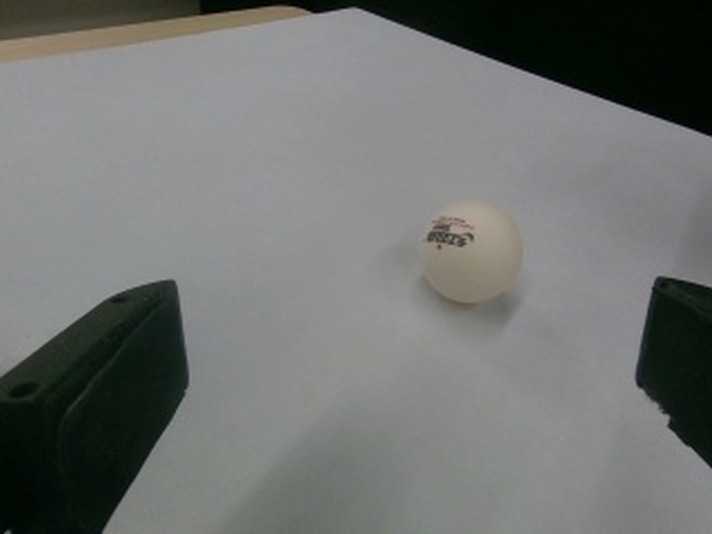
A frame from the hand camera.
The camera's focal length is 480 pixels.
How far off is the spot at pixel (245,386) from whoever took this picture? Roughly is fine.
16 cm
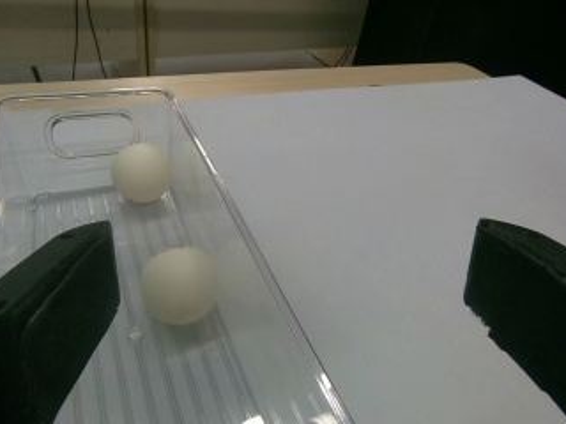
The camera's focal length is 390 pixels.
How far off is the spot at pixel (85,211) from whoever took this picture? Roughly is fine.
25 cm
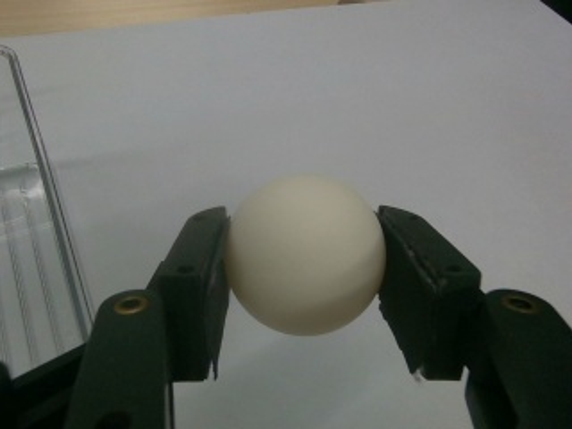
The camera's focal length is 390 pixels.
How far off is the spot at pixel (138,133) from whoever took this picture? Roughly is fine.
24 cm
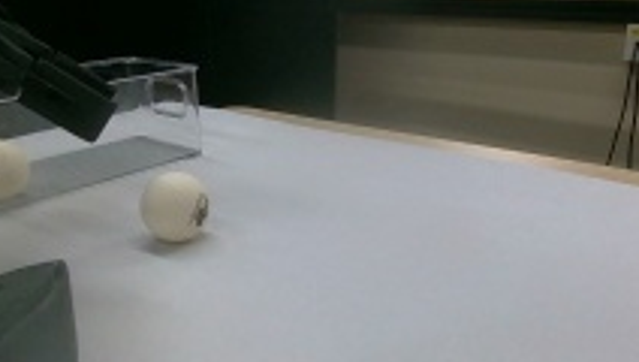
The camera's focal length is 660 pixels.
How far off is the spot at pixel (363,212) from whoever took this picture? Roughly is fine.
41 cm
